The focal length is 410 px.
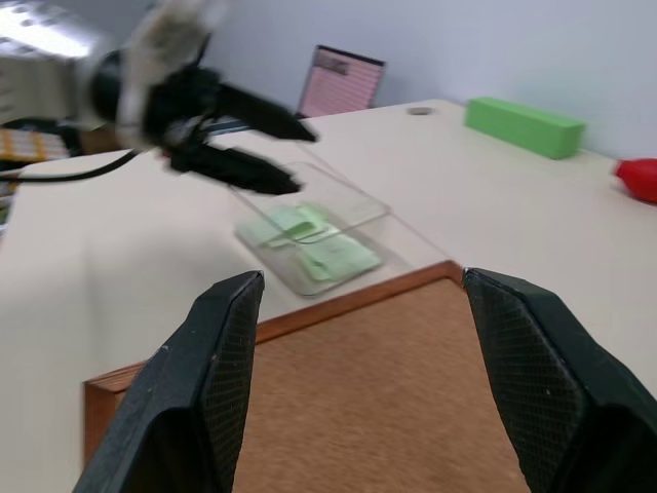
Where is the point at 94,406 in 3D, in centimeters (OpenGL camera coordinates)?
(-13.1, -9.1, -23.1)

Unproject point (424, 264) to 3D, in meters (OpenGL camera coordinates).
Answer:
(0.090, -0.016, -0.361)

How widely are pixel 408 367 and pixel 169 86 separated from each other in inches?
8.80

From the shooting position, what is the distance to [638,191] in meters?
0.47

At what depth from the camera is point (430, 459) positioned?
206 mm

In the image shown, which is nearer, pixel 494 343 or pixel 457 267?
pixel 494 343

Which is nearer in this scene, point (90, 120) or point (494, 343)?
point (494, 343)

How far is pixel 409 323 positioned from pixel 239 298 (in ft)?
0.74

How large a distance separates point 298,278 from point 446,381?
0.15 metres

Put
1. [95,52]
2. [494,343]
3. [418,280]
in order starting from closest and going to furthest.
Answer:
[494,343], [95,52], [418,280]

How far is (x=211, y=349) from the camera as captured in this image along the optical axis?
65mm

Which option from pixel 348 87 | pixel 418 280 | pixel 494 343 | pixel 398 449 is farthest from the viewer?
pixel 348 87

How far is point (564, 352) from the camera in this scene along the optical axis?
63mm

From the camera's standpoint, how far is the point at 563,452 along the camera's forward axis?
0.201ft

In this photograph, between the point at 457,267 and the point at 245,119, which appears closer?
the point at 245,119

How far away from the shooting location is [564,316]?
0.07 m

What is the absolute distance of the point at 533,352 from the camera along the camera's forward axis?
0.226ft

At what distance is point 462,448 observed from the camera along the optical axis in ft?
0.69

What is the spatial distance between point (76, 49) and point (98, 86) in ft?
0.08

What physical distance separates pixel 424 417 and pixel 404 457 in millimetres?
27

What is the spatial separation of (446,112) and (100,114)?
679 mm

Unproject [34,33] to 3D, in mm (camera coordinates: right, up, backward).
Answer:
(-176, 130, -244)

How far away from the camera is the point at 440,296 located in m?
0.31
